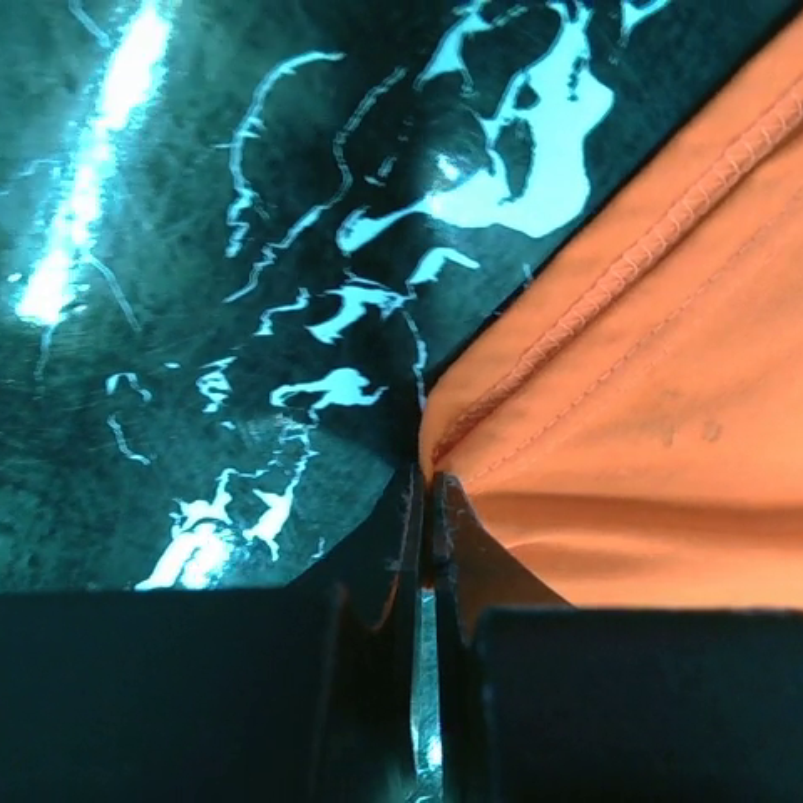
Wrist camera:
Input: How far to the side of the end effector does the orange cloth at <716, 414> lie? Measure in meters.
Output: right by 0.068 m
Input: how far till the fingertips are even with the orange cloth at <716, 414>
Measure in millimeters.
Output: 18 mm
